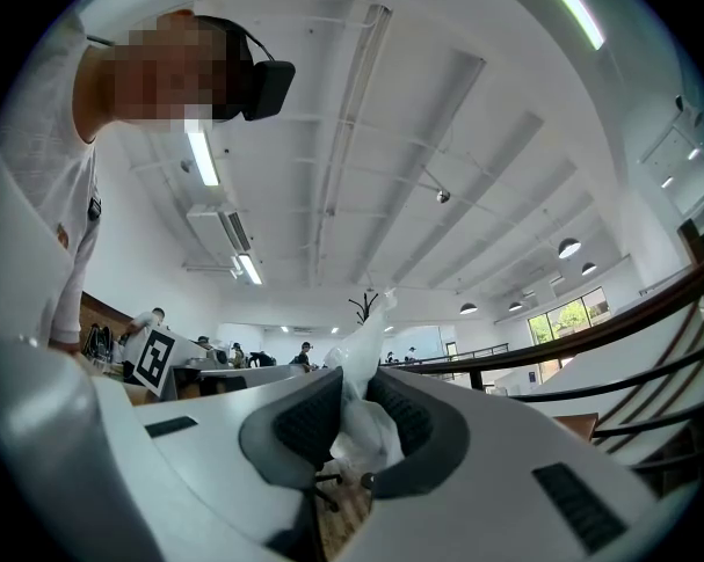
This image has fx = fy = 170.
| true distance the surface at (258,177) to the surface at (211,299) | 14.9 ft. |
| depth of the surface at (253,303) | 18.8 ft. |
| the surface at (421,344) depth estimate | 18.7 ft. |
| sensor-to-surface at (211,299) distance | 16.7 ft. |
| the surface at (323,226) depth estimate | 12.4 ft. |
